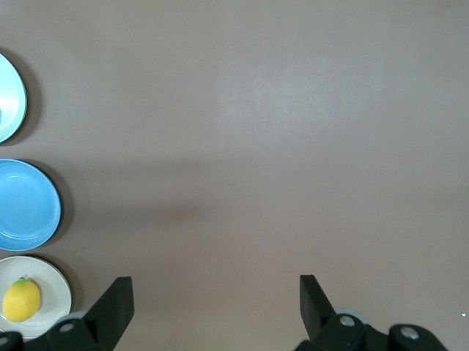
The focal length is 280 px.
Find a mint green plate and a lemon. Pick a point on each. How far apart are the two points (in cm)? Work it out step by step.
Mint green plate: pixel (12, 88), depth ≈ 56.5 cm
Lemon: pixel (22, 299), depth ≈ 58.7 cm
Gap across the image ≈ 43.6 cm
Depth gap = 58.7 - 56.5 = 2.2 cm
Distance = √(gap across the image² + depth gap²) = √(43.6² + 2.2²) = 43.7 cm
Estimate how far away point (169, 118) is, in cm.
58.0
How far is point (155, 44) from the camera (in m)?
0.556
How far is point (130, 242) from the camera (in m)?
0.626
